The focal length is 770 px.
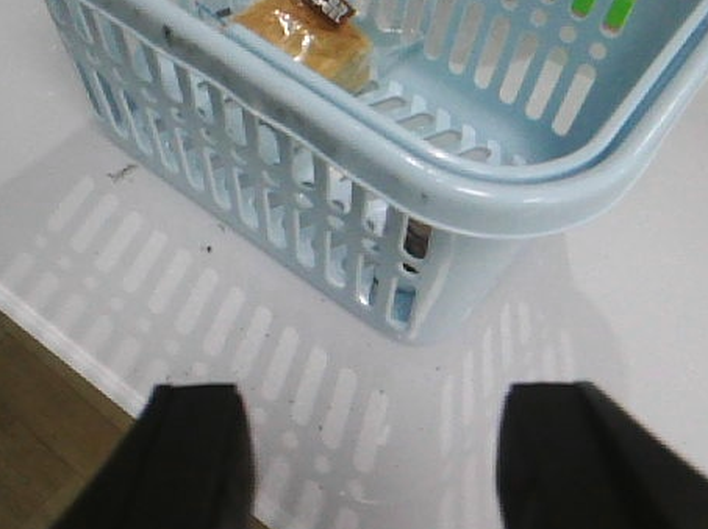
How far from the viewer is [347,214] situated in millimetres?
322

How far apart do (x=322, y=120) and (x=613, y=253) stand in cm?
26.8

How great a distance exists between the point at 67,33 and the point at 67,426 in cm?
96.9

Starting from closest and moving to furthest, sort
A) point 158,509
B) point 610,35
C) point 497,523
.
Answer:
1. point 158,509
2. point 497,523
3. point 610,35

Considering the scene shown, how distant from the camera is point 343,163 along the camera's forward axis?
0.825 feet

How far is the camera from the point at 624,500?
0.089 meters

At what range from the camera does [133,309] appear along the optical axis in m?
0.407

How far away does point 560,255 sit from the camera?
450 mm

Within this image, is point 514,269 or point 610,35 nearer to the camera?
point 610,35

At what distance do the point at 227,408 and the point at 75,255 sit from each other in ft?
1.128

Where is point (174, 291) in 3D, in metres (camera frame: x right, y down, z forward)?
(-0.097, 0.014, 0.415)

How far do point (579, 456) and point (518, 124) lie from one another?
399 millimetres

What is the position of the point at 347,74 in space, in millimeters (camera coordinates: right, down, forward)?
(-4, -112, 449)

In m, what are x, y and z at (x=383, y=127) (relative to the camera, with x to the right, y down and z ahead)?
(0.009, -0.044, 0.244)

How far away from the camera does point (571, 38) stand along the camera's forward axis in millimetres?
413

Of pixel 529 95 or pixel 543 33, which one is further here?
pixel 529 95

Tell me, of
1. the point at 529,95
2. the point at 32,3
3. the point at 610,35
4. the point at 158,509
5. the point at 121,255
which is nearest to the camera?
the point at 158,509

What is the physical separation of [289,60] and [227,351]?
18.8 cm

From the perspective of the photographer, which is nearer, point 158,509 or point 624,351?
point 158,509

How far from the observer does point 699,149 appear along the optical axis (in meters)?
0.504

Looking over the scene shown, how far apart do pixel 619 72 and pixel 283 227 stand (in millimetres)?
191

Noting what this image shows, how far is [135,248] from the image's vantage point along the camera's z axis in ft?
1.397

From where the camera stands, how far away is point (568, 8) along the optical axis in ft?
1.315
